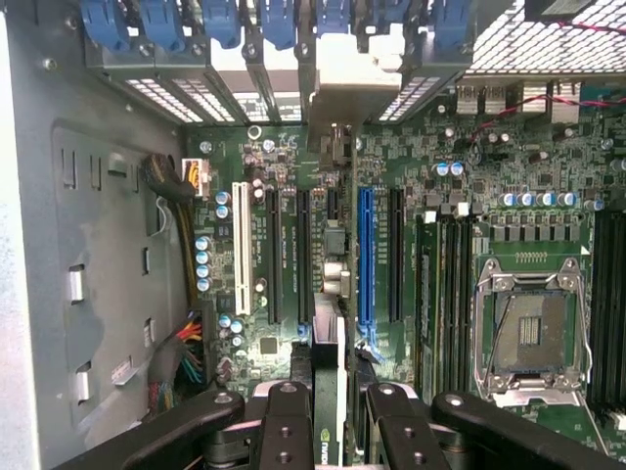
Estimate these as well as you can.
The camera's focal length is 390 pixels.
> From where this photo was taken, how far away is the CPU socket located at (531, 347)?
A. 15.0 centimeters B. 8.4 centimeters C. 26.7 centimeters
C
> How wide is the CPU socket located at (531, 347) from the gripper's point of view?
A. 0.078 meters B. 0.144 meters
A
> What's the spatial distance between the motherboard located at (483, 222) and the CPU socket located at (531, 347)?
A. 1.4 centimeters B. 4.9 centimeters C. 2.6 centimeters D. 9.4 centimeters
D
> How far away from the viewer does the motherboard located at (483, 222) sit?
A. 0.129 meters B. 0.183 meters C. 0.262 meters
C
